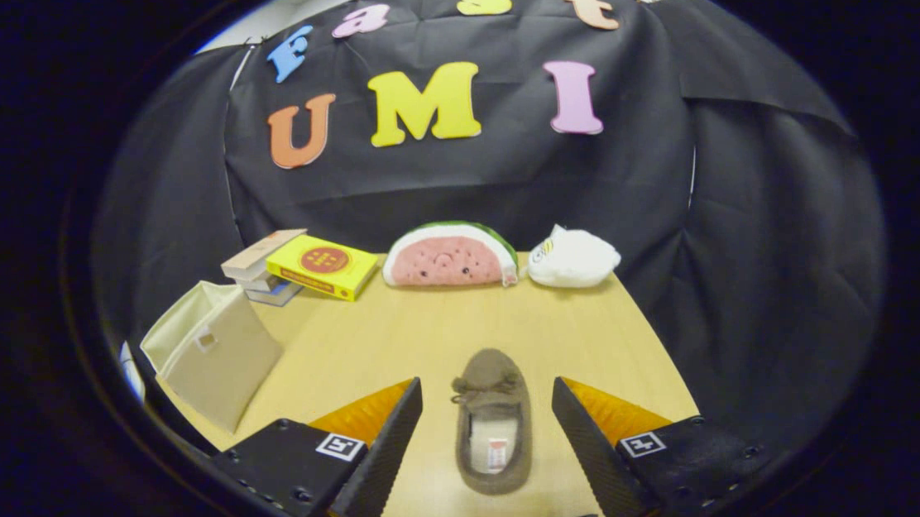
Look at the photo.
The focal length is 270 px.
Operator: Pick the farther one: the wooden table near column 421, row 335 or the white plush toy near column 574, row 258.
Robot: the white plush toy
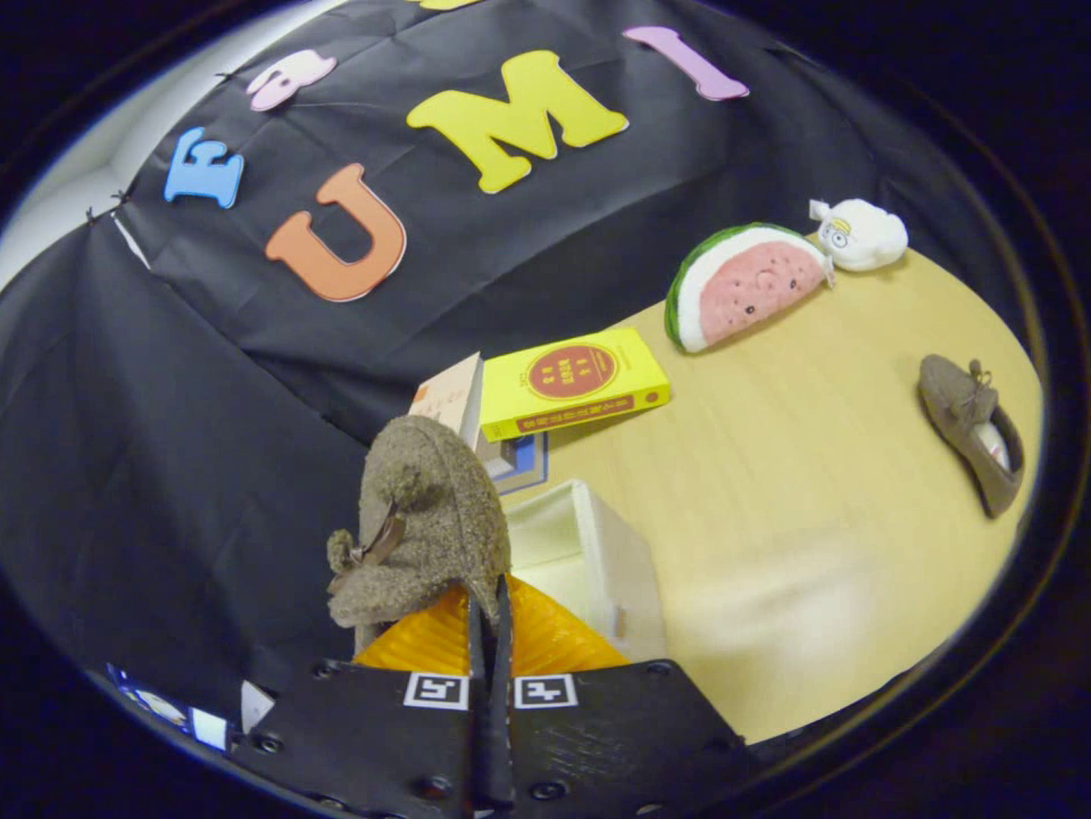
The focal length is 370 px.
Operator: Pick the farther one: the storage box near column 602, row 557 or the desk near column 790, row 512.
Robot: the desk
